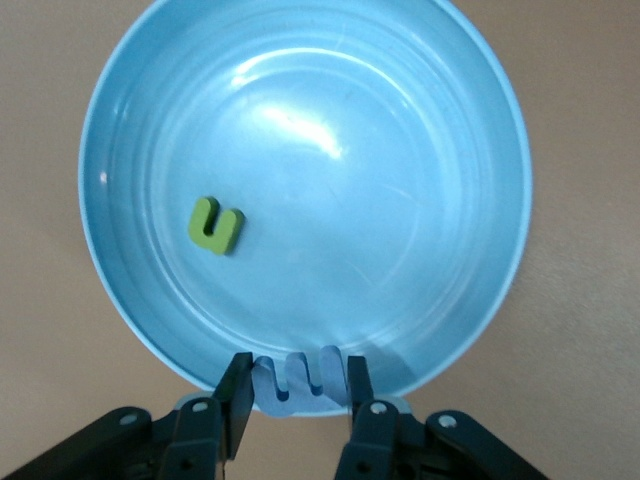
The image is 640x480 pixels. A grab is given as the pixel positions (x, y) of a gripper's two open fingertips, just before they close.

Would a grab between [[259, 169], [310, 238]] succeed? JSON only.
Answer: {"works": false, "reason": "misses"}

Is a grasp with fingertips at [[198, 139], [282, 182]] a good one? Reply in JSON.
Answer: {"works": false, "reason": "misses"}

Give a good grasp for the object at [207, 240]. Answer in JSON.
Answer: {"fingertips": [[174, 206], [257, 244]]}

